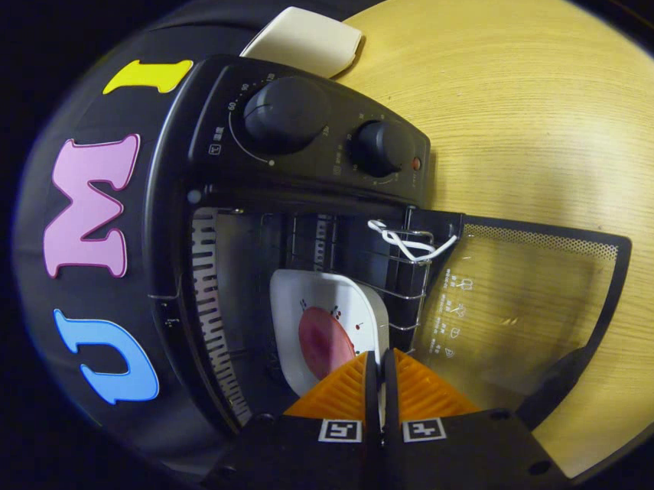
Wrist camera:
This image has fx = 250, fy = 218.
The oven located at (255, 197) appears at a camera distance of 10.6 centimeters.
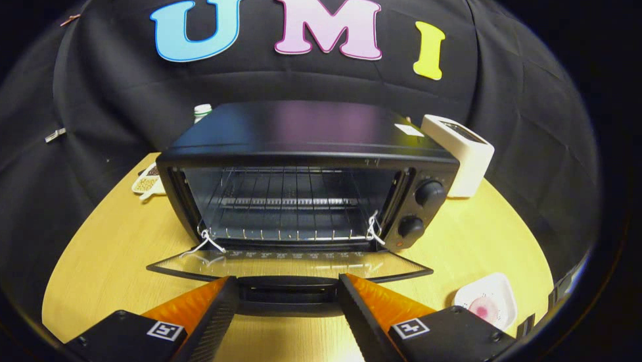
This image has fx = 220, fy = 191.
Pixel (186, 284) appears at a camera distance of 23.8 centimeters.
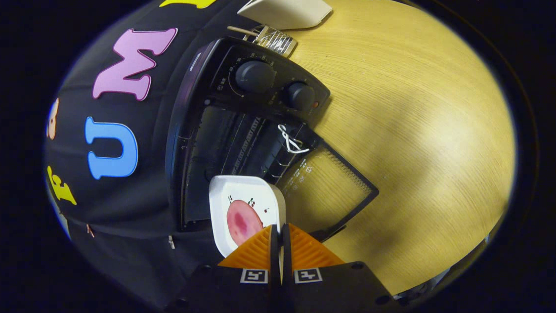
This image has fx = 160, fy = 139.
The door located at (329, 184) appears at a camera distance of 23.6 centimeters.
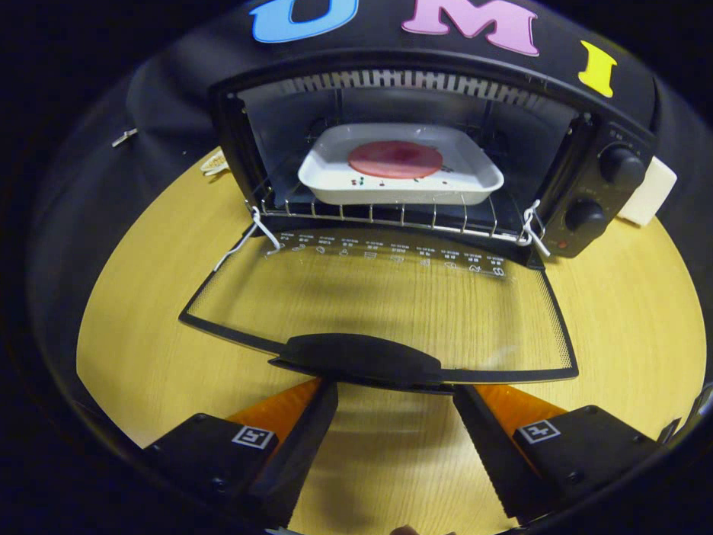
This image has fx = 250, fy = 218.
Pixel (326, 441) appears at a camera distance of 13.6 centimeters.
